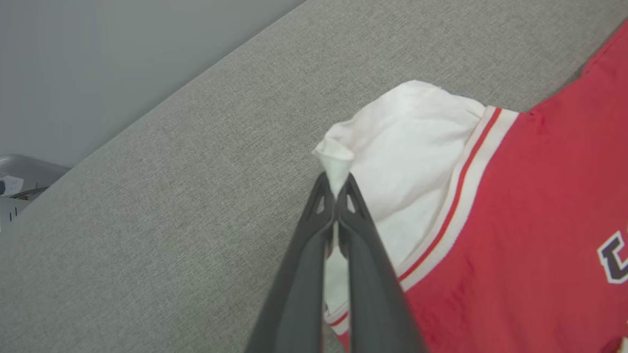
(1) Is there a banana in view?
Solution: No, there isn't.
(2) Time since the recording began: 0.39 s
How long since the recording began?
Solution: 0.39 s
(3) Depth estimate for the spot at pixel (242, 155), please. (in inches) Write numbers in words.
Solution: Seven inches.
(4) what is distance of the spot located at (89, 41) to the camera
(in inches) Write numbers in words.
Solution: Thirteen inches.
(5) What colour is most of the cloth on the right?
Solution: Most of the cloth on the right is red.
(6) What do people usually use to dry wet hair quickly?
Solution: A hairdryer
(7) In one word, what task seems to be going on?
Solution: Folding
